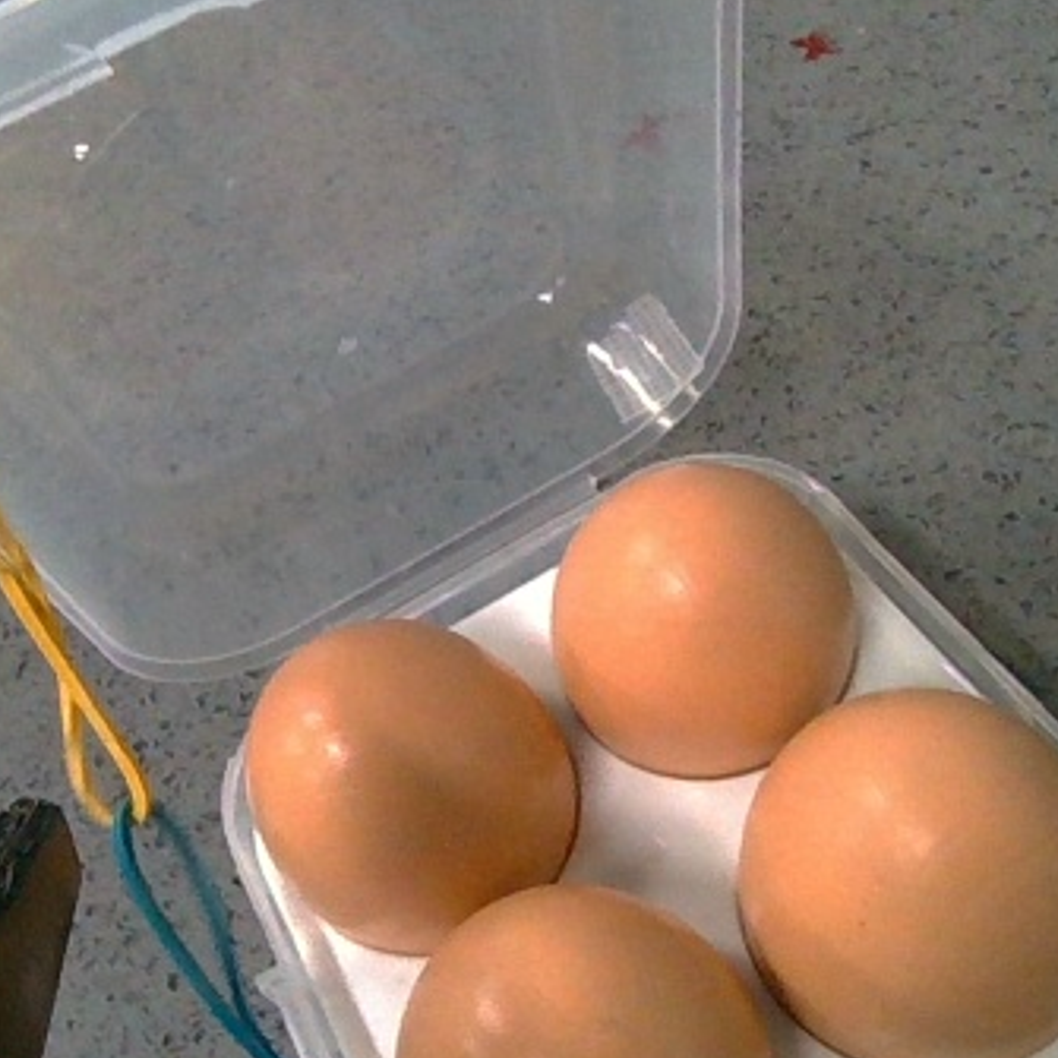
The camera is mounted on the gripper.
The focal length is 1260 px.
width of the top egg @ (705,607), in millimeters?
Approximately 39 mm.
